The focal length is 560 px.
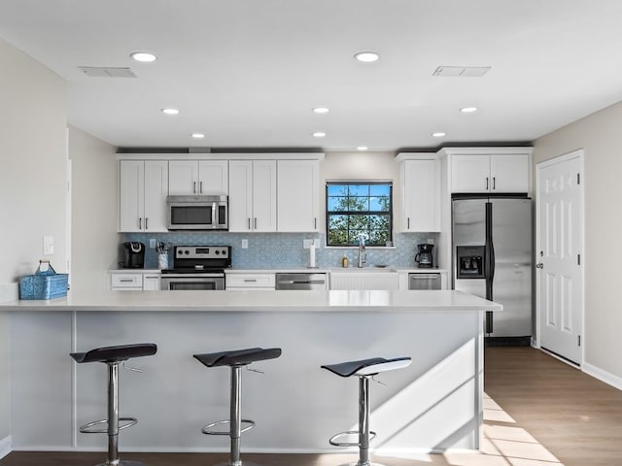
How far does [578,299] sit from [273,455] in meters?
3.44

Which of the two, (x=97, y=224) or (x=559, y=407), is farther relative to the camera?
(x=97, y=224)

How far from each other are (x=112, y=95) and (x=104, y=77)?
1.71 ft

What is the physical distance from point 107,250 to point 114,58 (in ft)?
11.3

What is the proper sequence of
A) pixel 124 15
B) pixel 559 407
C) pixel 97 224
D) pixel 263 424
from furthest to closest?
pixel 97 224
pixel 559 407
pixel 263 424
pixel 124 15

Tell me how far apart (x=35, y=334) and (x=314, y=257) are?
3871 millimetres

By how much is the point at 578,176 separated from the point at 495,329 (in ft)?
6.39

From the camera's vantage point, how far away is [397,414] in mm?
3283

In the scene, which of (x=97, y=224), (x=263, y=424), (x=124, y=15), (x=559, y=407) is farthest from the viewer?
(x=97, y=224)

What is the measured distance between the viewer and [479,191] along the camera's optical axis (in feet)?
20.9

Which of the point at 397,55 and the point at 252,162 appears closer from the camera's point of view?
the point at 397,55

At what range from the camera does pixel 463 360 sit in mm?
3291

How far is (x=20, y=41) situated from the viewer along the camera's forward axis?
311cm

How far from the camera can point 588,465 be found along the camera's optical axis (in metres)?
3.06

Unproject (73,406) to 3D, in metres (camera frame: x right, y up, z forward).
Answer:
(-1.40, -1.02, 3.26)

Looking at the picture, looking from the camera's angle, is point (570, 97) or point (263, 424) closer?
point (263, 424)

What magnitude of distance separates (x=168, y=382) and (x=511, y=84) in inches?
122

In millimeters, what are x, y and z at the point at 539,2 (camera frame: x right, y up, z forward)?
(1072, 1082, 2602)

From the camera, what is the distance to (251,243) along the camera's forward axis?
6992 mm

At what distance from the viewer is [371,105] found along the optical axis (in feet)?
15.1

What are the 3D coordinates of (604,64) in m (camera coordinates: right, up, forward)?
(1.87, 1.08, 3.55)

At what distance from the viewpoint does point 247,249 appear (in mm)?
6984

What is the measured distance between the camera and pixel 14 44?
3166 mm
